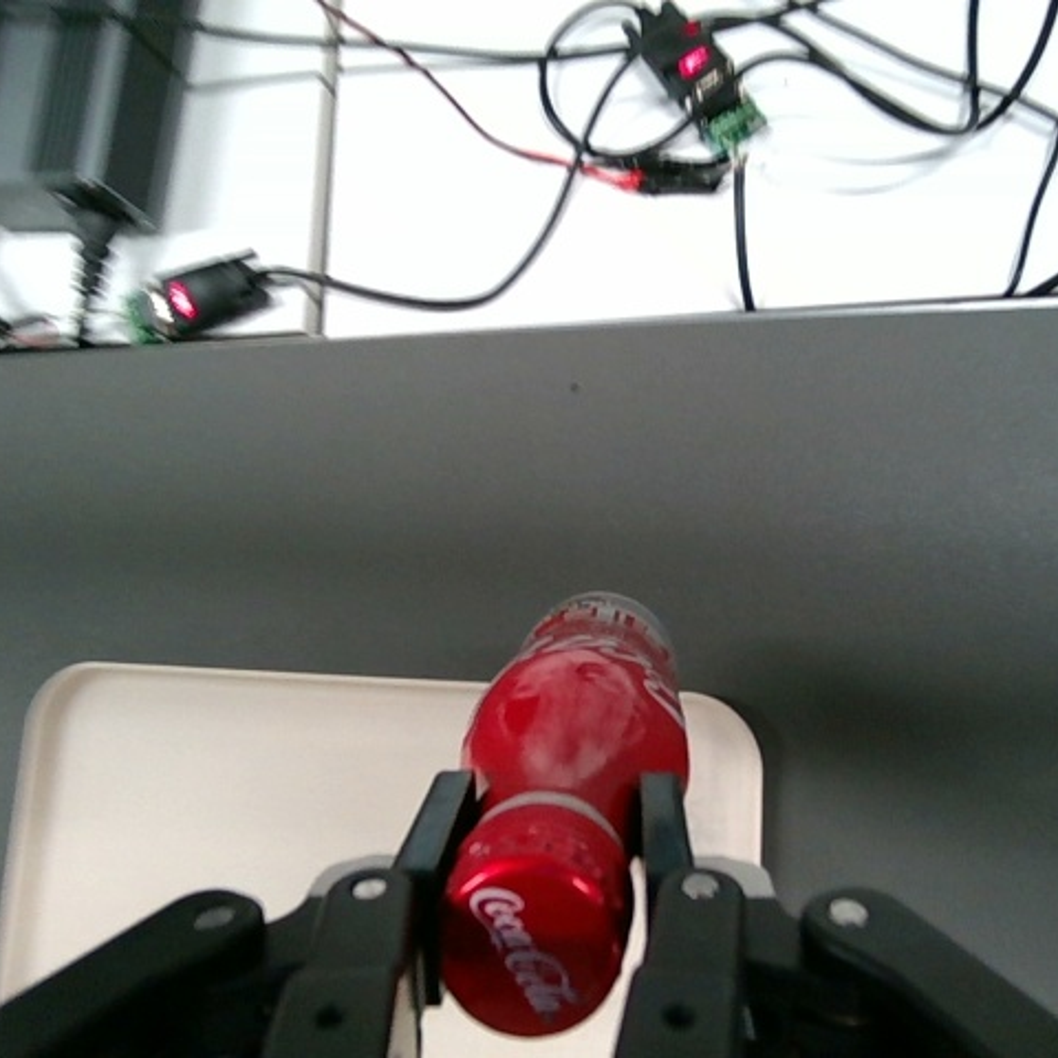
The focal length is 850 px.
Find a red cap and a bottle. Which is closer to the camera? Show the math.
Red cap: at (536, 909), depth ≈ 11.2 cm
Bottle: at (580, 715), depth ≈ 15.8 cm
Compare the depths: 11.2 < 15.8
Answer: red cap
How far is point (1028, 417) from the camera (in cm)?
39.4
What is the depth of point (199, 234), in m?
0.492
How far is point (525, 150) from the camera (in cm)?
46.4
